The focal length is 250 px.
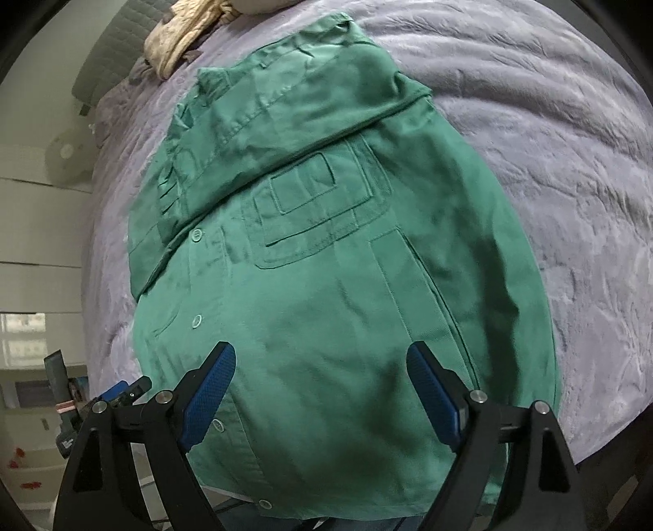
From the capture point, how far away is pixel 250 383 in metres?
0.177

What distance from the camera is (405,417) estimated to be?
121 millimetres

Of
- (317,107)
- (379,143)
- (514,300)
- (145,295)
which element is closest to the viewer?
(514,300)

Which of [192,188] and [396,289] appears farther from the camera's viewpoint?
[192,188]

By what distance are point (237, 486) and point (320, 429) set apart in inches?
5.55

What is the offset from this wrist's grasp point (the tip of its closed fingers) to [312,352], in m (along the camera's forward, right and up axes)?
(0.036, -0.004, -0.014)

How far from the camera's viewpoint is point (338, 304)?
0.164 metres

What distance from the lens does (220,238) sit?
0.821ft

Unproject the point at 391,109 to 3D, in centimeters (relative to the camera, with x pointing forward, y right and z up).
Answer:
(15.8, 5.8, 13.3)

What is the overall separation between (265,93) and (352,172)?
0.161 metres

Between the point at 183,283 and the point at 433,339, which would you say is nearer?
the point at 433,339

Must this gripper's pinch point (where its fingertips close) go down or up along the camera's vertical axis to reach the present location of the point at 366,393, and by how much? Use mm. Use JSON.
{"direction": "down", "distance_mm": 32}

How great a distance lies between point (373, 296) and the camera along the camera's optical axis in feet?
0.497

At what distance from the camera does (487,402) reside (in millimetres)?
61

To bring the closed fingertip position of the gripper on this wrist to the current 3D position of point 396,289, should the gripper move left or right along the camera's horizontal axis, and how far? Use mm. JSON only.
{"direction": "right", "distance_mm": 46}

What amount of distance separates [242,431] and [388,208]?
0.688ft

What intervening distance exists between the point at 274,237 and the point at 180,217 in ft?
0.544

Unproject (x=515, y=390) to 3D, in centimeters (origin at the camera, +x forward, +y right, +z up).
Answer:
(9.1, 10.4, -5.8)

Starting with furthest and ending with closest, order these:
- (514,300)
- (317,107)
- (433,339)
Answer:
(317,107), (433,339), (514,300)

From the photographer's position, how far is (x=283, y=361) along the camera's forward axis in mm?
173

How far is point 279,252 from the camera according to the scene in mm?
204

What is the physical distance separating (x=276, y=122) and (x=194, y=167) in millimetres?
147

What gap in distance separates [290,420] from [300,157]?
0.215 metres

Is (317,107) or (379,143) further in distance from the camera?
(317,107)

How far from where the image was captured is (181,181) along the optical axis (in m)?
0.304

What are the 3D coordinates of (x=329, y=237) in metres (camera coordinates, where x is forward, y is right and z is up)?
(0.180, 0.009, 0.030)

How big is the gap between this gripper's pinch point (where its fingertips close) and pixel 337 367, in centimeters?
3.3
